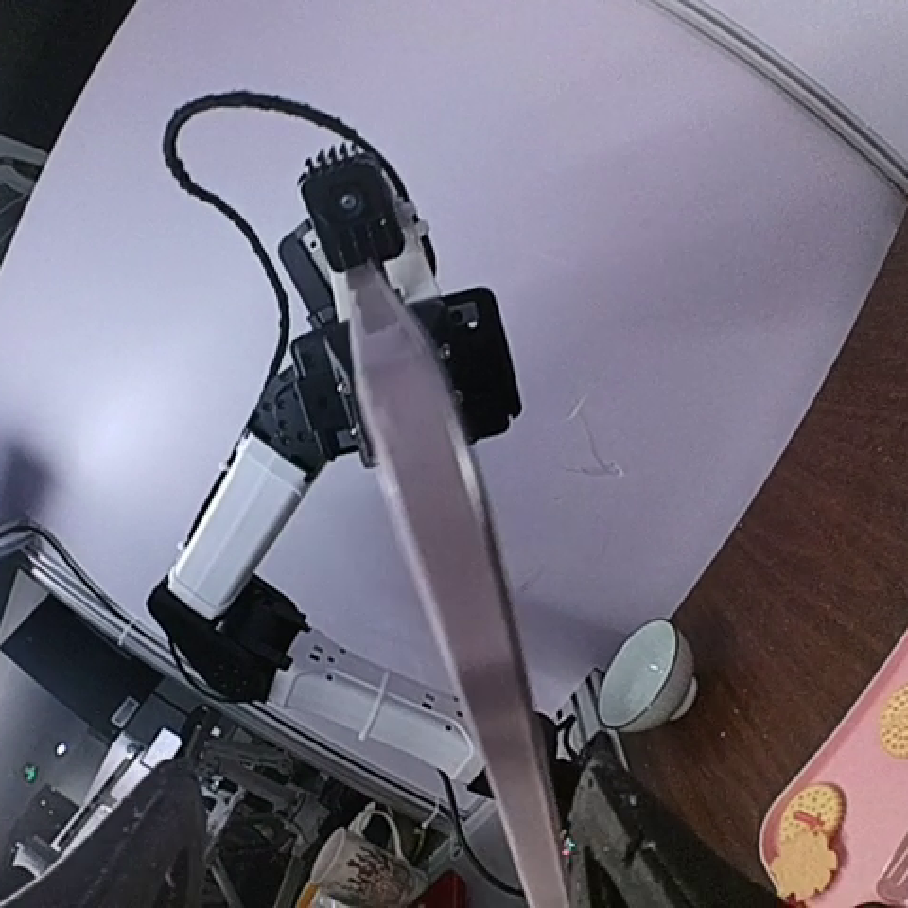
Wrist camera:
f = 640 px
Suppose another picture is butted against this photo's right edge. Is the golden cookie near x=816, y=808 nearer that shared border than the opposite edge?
yes
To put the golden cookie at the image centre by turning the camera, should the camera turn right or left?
right
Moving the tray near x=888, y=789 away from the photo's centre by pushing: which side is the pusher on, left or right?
left
